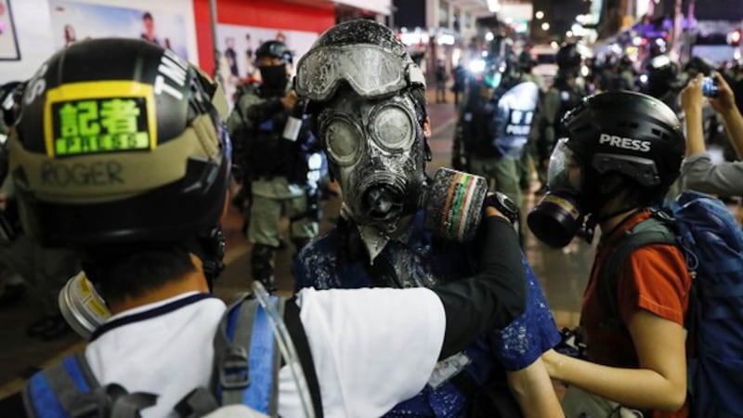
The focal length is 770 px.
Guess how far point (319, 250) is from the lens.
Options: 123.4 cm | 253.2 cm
123.4 cm
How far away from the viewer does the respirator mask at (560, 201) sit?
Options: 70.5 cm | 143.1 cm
143.1 cm
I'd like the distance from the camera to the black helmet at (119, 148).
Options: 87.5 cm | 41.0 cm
87.5 cm
